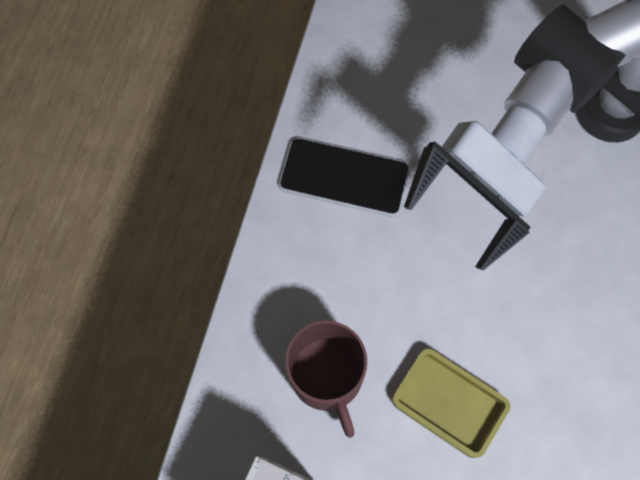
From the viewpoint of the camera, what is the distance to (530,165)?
0.938 metres

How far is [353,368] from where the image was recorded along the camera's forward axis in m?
0.858

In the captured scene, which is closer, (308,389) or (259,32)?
(308,389)

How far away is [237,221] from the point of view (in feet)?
5.138

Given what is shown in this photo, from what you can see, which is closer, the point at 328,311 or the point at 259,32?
the point at 328,311

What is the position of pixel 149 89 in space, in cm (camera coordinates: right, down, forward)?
(-38.7, -34.1, 166.5)

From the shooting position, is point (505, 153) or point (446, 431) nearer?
point (505, 153)

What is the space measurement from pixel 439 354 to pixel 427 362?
0.024 metres

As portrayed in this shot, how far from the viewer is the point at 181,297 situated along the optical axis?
1.517 meters

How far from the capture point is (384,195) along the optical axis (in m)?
0.919

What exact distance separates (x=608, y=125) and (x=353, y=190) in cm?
32.8

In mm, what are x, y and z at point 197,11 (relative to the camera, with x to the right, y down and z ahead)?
(-288, -537, 1726)

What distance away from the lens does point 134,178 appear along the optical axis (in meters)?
1.599

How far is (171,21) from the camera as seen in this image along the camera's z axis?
5.639 feet

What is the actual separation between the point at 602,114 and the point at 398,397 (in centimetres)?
43.7

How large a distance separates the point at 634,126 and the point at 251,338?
0.541 meters

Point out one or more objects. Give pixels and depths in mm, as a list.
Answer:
- tray [451, 403]: 846 mm
- mug [327, 368]: 858 mm

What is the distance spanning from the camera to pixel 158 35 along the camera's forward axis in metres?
1.708
